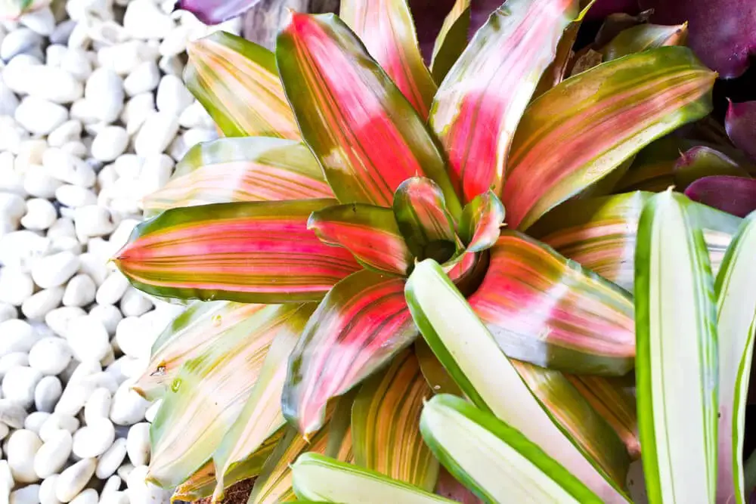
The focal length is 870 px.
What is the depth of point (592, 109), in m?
0.466
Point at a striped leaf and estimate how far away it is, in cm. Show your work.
Location: (234, 254)
Edge pixels: (119, 254), (350, 254)
Span in pixels = 350 - 119 = 231 px
Actual span ≈ 12.5 cm
Depth = focal length * actual span / span in pixels = 870 * 12.5 / 231 = 47.1 cm
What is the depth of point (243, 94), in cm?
55.5
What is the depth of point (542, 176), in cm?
47.1
